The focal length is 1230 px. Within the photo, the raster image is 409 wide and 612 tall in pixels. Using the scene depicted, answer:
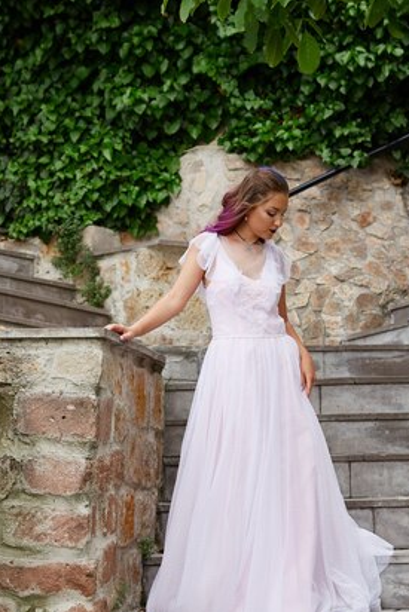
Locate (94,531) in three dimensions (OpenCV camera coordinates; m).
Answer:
(-0.33, 0.67, 3.71)

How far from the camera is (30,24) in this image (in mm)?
8645

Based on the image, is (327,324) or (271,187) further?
(327,324)

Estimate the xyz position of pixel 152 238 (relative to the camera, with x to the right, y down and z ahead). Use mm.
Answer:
(-350, -455, 8287)

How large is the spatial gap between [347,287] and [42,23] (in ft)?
9.37

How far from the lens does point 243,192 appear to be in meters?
4.05

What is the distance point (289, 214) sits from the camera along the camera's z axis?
8.06 meters

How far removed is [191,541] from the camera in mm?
3845

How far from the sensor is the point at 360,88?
8069 millimetres

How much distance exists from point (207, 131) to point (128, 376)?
14.7 ft

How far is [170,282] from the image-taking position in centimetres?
795

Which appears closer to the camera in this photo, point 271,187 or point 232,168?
point 271,187

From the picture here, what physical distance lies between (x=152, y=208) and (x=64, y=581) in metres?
4.83

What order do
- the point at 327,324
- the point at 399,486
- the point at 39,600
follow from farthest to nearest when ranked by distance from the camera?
the point at 327,324 → the point at 399,486 → the point at 39,600

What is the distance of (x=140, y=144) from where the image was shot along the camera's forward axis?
8385 mm

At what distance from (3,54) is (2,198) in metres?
1.05

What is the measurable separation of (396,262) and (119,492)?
4480mm

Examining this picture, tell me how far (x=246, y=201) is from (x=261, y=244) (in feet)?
0.68

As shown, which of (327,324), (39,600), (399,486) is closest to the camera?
(39,600)

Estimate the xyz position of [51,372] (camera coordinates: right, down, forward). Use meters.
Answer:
(-0.47, 0.20, 3.79)

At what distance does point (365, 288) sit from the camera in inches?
315

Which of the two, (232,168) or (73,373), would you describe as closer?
(73,373)

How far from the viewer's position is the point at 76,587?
3675 mm
